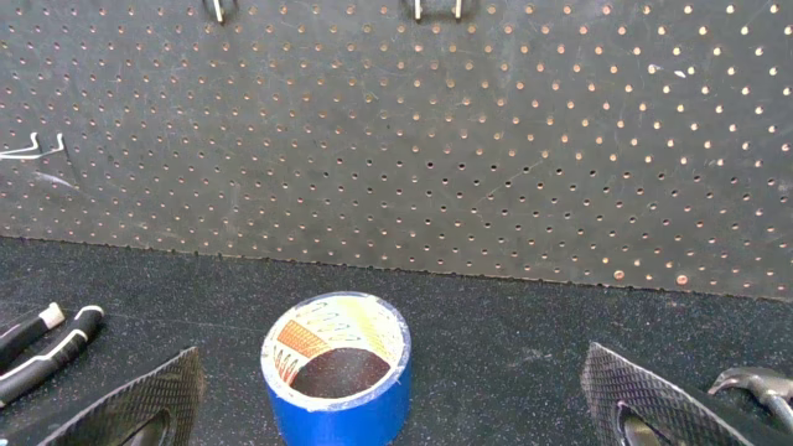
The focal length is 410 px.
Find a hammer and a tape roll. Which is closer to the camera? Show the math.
Hammer: at (766, 383), depth ≈ 25.9 cm
Tape roll: at (337, 341), depth ≈ 29.7 cm
Compare the depths: 25.9 < 29.7
Closer to the camera: hammer
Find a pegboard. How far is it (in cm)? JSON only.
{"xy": [543, 140], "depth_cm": 31.1}
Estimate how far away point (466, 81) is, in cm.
30.1
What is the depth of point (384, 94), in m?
0.316
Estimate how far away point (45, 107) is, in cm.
36.8
